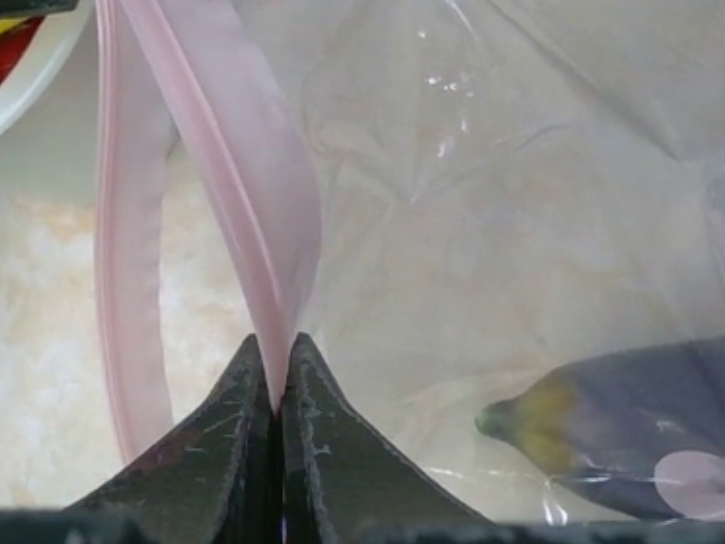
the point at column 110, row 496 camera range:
8.0 cm.
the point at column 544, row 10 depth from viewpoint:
40.0 cm.
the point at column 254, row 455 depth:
9.6 cm.
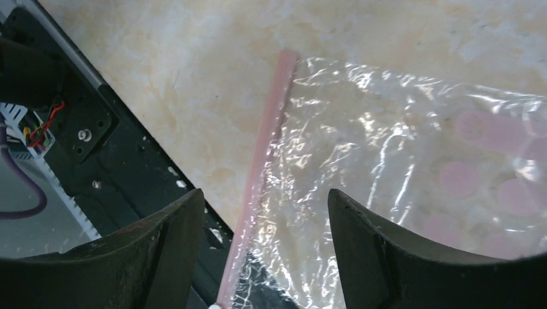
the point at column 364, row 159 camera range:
23.2 cm.
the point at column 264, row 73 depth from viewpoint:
25.4 cm.
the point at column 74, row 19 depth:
31.5 cm.
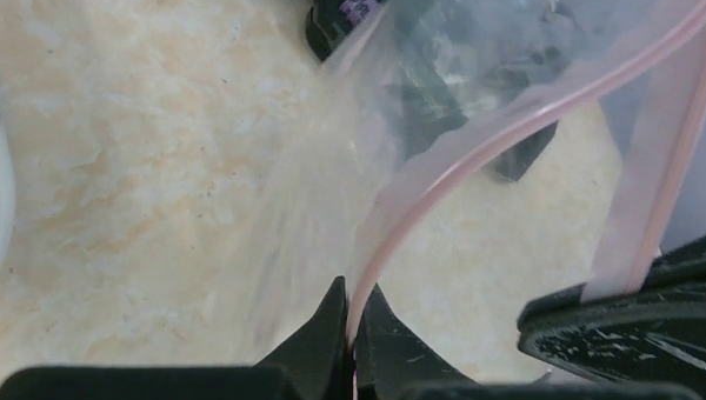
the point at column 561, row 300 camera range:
16.0 cm.
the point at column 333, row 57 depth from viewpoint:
47.3 cm.
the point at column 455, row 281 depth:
49.8 cm.
